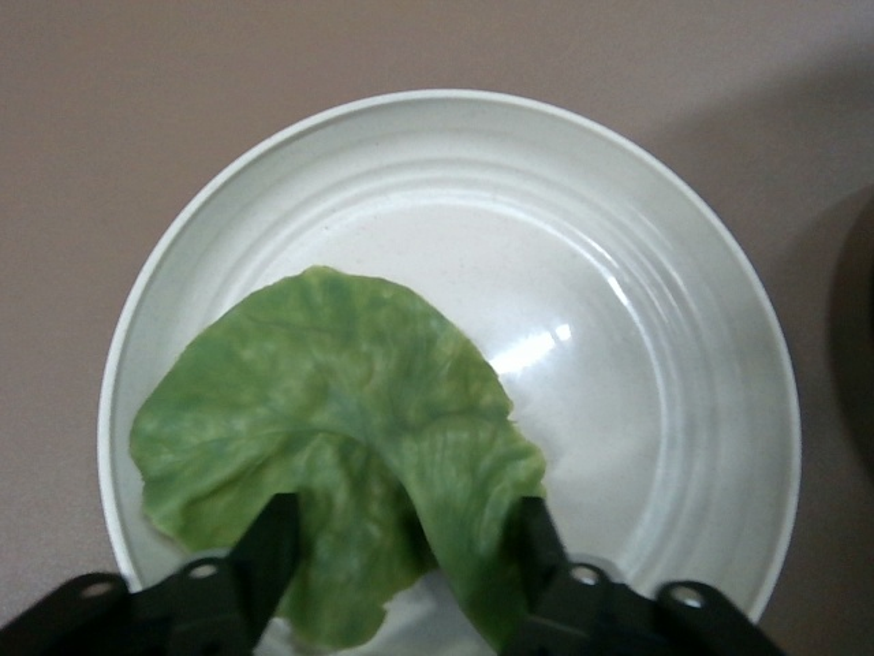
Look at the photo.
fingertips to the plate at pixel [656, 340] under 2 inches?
Nope.
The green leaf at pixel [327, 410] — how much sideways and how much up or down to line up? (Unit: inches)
left by 0.9; up by 1.6
